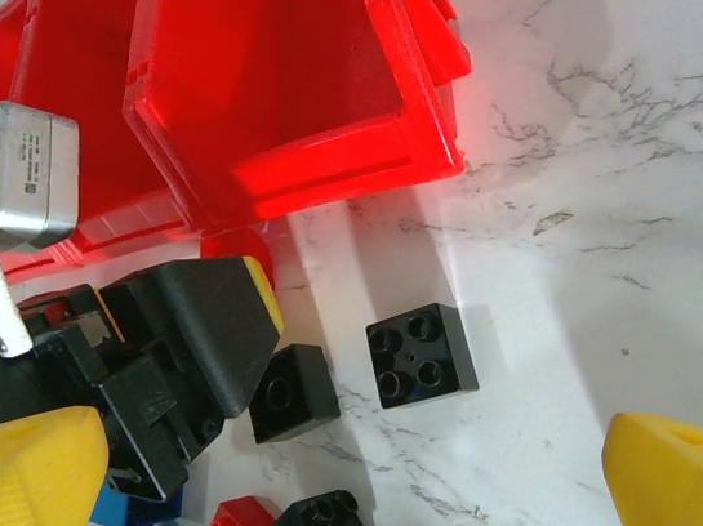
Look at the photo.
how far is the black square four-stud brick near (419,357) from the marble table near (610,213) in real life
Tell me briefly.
About 8.3cm.
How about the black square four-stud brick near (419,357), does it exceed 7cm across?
no
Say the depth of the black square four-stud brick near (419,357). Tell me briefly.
Looks like 17.9cm.
